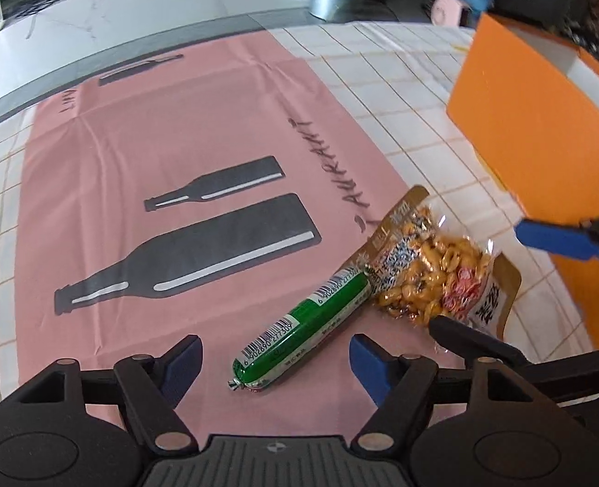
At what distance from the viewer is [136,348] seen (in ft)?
0.558

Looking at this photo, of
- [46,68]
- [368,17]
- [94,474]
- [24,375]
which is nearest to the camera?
[94,474]

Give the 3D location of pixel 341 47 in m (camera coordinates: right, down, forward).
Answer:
(0.054, -0.235, 0.365)

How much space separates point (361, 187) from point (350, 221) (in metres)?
0.033

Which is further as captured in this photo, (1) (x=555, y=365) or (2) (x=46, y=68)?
(2) (x=46, y=68)

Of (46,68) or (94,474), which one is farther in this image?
(46,68)

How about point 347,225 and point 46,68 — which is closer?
point 347,225

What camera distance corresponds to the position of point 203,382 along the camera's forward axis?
165 mm

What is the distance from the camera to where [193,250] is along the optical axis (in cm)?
20.7

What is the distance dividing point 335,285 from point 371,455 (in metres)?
0.124

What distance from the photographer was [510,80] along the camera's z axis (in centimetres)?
21.9

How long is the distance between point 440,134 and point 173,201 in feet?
0.783

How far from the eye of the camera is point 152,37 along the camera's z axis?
1.203 metres

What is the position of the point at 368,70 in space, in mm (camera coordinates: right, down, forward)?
(77, -188, 338)

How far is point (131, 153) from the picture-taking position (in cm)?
24.9

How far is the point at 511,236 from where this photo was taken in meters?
0.237

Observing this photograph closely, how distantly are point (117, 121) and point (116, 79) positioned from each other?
0.281ft

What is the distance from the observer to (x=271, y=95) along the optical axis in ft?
0.974

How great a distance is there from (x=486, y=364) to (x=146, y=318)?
17.1 centimetres

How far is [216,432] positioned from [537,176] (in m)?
0.286

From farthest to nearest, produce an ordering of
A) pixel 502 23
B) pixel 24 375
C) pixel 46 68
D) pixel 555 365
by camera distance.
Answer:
pixel 46 68
pixel 502 23
pixel 24 375
pixel 555 365

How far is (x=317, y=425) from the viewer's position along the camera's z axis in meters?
0.158

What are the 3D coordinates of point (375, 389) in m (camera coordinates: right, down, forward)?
(0.028, 0.051, 0.112)
